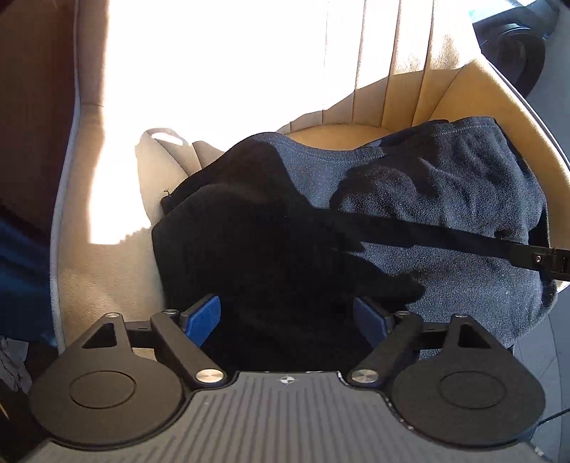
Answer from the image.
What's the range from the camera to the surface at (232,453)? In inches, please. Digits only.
1.4
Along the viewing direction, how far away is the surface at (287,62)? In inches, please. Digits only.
11.3
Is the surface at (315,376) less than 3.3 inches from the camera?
yep
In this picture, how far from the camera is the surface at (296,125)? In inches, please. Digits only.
14.5
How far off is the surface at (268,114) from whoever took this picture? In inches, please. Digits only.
13.5
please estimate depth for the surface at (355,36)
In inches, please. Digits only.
10.9
